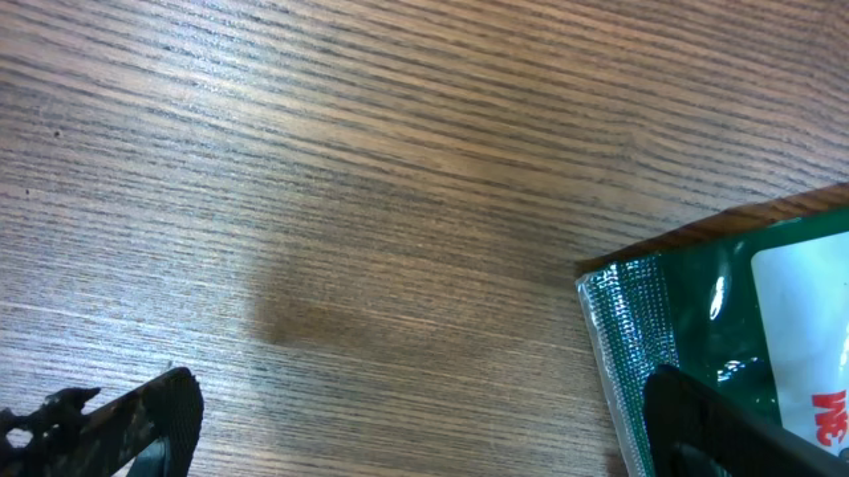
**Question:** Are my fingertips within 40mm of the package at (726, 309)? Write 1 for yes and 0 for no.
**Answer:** 0

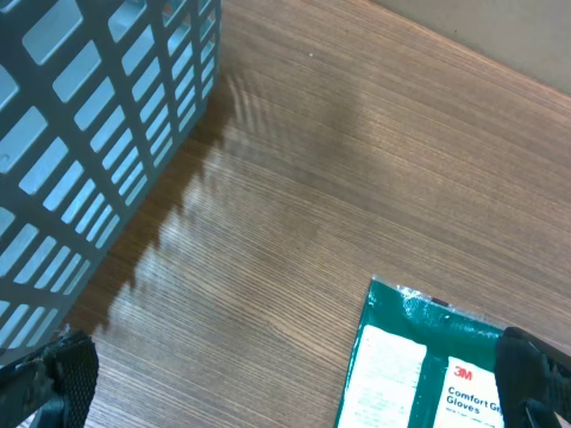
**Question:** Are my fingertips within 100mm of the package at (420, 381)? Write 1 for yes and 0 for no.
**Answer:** 0

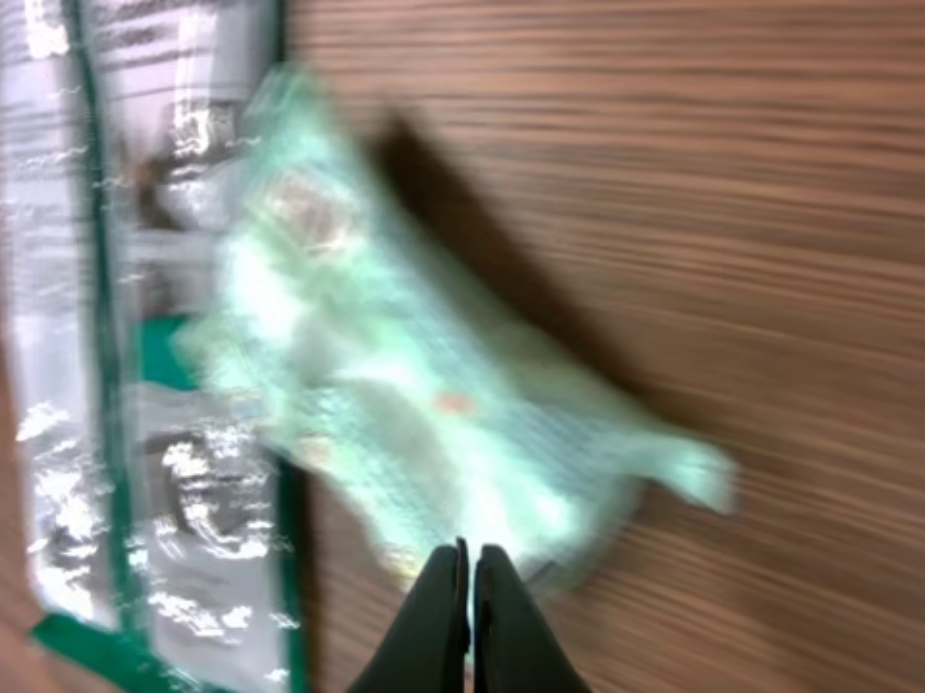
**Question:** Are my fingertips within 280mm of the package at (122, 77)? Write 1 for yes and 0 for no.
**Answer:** 1

